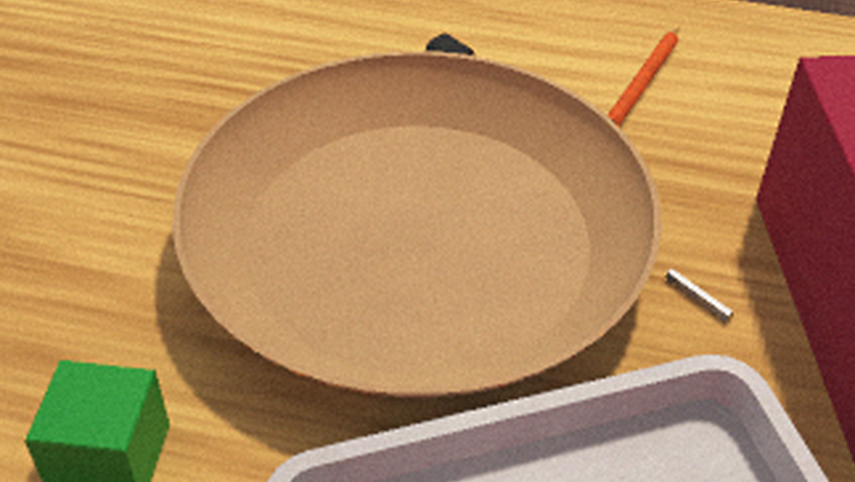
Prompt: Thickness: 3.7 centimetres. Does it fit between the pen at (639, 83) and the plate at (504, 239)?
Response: No.

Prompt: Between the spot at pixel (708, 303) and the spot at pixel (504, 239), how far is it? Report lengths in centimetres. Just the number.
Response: 8.6

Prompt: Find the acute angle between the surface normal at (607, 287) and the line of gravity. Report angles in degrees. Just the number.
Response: 40

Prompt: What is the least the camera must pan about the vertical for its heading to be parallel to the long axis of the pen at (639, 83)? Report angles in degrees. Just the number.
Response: 29

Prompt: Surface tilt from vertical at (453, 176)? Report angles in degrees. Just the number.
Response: 90

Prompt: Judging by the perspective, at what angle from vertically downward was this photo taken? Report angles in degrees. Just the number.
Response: 44

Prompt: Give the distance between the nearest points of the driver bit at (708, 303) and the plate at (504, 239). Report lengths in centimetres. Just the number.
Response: 1.8

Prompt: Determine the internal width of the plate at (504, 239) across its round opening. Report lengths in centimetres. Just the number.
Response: 18.7

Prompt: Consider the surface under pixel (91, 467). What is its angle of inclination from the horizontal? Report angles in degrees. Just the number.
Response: 90

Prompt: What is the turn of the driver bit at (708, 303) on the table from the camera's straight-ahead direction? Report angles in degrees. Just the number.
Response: 43

